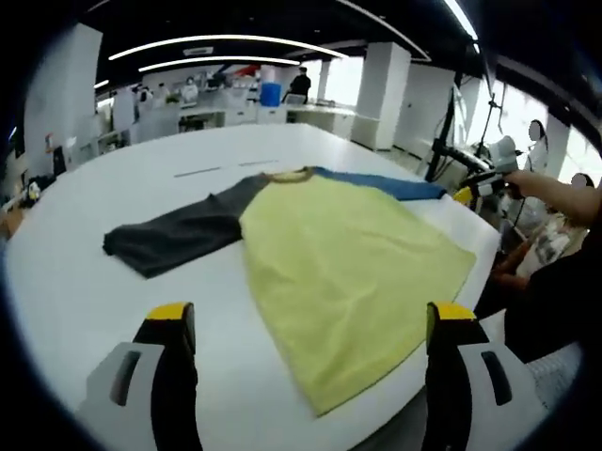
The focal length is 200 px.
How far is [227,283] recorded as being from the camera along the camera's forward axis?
0.679ft

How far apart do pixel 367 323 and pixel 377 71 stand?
4763mm

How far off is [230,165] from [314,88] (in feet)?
21.319

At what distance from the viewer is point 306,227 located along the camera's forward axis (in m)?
0.305

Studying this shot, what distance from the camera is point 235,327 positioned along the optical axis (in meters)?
0.166

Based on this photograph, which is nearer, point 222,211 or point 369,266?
point 369,266

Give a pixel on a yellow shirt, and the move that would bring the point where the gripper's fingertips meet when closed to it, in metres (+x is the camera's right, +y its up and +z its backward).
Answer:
[348,268], offset (0.054, -0.011, -0.125)

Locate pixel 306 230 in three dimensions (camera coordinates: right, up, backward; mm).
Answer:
(-4, -15, -300)

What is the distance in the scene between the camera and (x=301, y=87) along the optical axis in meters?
3.572

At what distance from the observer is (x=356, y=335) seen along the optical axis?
0.173 m

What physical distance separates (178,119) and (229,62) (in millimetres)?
5439

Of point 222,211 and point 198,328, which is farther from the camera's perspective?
point 222,211

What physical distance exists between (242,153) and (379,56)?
4542mm

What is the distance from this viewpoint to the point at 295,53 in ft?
16.138

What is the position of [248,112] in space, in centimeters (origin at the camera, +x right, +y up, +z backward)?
(-69.8, 126.8, -201.9)

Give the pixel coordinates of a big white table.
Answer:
(85, 272)

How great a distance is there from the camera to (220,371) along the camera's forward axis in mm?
125

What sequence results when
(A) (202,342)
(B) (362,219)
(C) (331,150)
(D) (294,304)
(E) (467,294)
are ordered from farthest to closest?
1. (C) (331,150)
2. (B) (362,219)
3. (E) (467,294)
4. (D) (294,304)
5. (A) (202,342)

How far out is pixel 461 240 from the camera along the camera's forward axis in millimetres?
335
